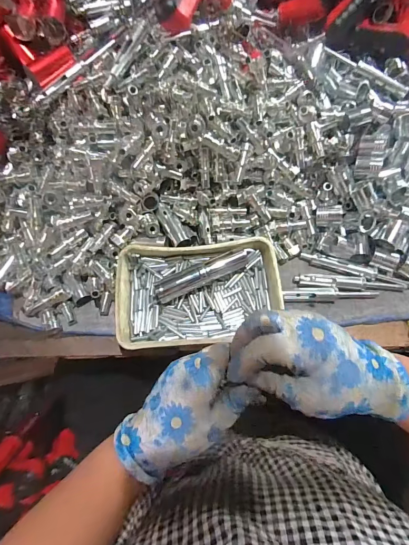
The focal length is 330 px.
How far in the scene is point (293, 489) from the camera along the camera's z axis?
298 millimetres

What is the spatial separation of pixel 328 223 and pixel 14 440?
2.182 ft

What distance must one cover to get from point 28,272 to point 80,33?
352 mm

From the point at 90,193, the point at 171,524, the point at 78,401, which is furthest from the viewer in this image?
the point at 78,401

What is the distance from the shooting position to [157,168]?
0.416 meters

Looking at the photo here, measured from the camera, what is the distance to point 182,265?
0.449 m

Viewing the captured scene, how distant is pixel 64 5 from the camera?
1.505 feet

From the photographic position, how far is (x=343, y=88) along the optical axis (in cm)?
50.0

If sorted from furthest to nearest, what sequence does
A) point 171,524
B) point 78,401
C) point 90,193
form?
1. point 78,401
2. point 90,193
3. point 171,524

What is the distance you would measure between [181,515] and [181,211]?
0.339m

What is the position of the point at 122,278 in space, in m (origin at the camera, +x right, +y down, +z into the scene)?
(-0.106, 0.007, 0.419)

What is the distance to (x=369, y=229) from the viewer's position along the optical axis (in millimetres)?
458

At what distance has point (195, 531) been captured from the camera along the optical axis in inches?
10.11

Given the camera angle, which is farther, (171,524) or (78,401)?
(78,401)

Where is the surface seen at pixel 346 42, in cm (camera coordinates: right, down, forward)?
(23.4, -38.0, 54.1)

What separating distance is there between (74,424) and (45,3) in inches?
25.76

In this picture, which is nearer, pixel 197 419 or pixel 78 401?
pixel 197 419

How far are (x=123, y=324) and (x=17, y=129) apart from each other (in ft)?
1.030

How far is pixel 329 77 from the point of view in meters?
0.499

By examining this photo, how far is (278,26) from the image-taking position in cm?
52.7

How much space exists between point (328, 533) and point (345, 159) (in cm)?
44.1

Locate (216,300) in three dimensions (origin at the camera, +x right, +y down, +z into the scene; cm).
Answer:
(1.7, 3.8, 43.6)

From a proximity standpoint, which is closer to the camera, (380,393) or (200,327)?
(380,393)
